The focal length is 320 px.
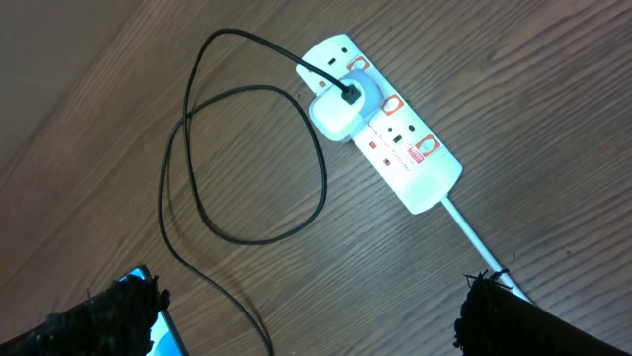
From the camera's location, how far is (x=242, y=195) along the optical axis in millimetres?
406

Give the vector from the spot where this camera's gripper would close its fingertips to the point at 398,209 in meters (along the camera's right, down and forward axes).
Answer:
(0.091, 0.000, 0.246)

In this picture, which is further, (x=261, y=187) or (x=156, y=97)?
(x=156, y=97)

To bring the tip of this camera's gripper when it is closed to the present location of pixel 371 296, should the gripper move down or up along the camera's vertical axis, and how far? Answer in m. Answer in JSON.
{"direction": "down", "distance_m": 0.096}

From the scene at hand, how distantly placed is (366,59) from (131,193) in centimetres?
38.0

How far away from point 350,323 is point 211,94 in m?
0.331

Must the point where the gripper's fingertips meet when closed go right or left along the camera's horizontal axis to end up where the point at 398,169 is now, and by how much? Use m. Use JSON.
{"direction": "right", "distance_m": 0.084}

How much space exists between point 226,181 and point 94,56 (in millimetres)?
308

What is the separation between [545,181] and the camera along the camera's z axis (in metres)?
0.296

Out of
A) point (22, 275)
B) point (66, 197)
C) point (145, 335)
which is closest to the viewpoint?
point (145, 335)

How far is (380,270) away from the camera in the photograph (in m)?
0.348

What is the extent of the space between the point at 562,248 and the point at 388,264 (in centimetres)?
16.0

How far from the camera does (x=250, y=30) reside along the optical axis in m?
0.402

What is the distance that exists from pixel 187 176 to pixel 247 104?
0.429 ft

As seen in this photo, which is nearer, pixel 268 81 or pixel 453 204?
pixel 453 204

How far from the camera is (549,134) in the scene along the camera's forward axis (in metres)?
0.294

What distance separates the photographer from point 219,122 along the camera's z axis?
16.42 inches

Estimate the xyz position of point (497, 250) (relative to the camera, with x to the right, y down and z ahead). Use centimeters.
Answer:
(17.9, 7.2, 30.9)

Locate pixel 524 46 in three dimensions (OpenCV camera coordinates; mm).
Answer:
(201, -123, 301)

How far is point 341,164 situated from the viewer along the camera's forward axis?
362mm

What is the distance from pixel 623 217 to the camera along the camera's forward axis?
27.7 centimetres

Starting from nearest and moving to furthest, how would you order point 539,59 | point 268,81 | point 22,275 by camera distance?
point 539,59 < point 268,81 < point 22,275

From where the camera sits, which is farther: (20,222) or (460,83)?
(20,222)

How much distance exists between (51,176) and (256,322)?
428mm

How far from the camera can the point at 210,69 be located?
42.2 cm

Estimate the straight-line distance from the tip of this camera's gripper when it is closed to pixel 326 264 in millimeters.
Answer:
282

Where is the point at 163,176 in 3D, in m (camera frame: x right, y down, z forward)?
(-0.209, 0.000, 0.446)
